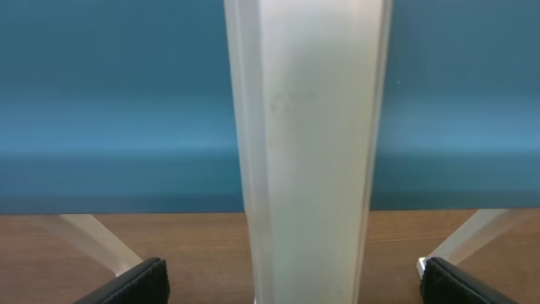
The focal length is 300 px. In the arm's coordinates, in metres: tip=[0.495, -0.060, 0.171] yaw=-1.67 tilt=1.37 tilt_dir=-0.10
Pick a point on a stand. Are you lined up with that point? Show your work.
Stand: at (110, 93)
Where the gripper would land if lowered straight down: (295, 261)
Error right in the picture ≈ -0.046 m
Error up in the picture ≈ 0.011 m
Picture right, in the arm's axes = (cos(yaw), sin(yaw)) = (cos(-1.67), sin(-1.67)) = (-0.099, -0.995)
Picture up, in the arm's axes = (-sin(yaw), cos(yaw)) = (0.995, -0.099)
Move = error right · picture right + error up · picture up = -0.046 · (-0.099, -0.995) + 0.011 · (0.995, -0.099) = (0.015, 0.045) m
Target = tip + move = (0.495, -0.060) + (0.015, 0.045) = (0.510, -0.015) m
Distance to move = √(0.015² + 0.045²) = 0.047 m
Lined up (within 0.02 m)? 0.047 ≥ 0.02, so no
